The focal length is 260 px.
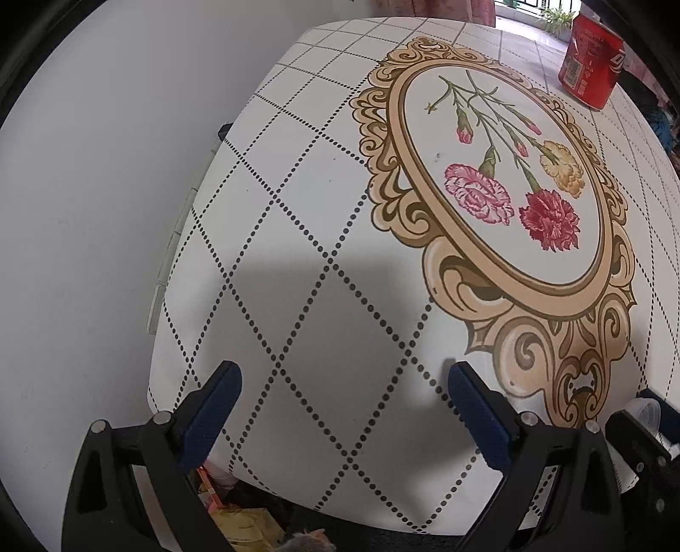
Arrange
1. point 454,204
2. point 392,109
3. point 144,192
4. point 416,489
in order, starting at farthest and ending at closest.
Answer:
point 144,192
point 392,109
point 454,204
point 416,489

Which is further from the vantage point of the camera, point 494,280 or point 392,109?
point 392,109

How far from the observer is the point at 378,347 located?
4.62 inches

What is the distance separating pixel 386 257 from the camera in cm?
12.7

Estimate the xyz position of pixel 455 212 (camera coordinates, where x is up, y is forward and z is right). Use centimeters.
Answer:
(3.9, 12.1, 5.8)

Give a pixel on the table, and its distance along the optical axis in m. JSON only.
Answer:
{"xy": [319, 212], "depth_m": 0.146}

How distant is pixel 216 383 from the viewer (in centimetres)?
8.5

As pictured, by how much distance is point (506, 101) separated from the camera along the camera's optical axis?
0.426 feet

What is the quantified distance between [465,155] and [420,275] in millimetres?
82

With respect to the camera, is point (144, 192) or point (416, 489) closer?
point (416, 489)

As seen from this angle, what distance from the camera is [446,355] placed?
4.19 inches

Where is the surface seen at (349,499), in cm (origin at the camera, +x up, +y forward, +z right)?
(-10.8, 10.1, 0.4)

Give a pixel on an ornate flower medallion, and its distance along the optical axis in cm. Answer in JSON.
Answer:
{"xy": [510, 199], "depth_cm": 11.4}

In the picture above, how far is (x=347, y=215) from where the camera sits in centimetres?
14.0

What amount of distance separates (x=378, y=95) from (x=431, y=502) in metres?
0.263

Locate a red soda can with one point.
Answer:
[591, 63]

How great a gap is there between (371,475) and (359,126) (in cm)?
21.0

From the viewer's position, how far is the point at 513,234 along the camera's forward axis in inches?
4.29

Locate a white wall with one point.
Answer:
[93,191]

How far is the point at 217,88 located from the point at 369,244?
0.473m

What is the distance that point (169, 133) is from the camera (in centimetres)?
28.0
